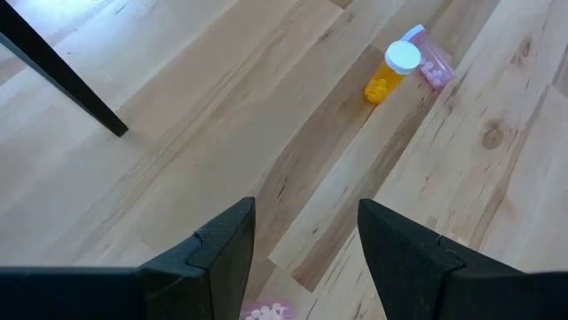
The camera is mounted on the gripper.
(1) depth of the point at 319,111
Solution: Maybe 27.3 centimetres.
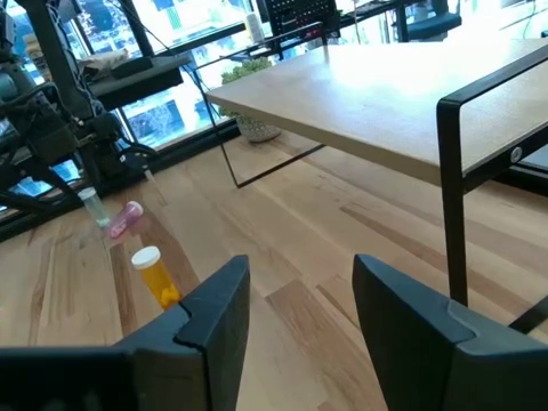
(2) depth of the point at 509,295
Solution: Maybe 27.3 centimetres.
